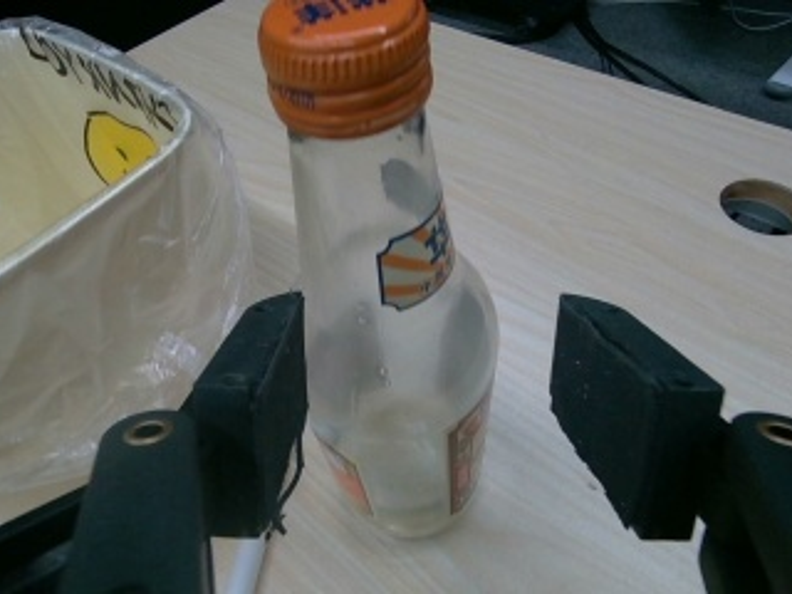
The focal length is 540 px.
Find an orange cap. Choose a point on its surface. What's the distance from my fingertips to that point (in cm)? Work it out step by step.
Where the fingertips would meet: pixel (425, 328), depth ≈ 11.2 cm
Orange cap: pixel (345, 55), depth ≈ 7.8 cm
Forward = object depth - fingertip depth = 7.8 - 11.2 = -3.4 cm
Right of the fingertips ≈ -1.4 cm
Down from the fingertips ≈ -4.2 cm
Distance = √(forward² + right² + down²) = √((-3.4)² + (-1.4)² + (-4.2)²) = 5.6 cm
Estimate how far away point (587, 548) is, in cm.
22.1
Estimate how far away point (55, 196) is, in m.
0.299
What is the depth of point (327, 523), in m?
0.238
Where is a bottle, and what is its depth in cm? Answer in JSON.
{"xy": [399, 315], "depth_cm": 12.1}
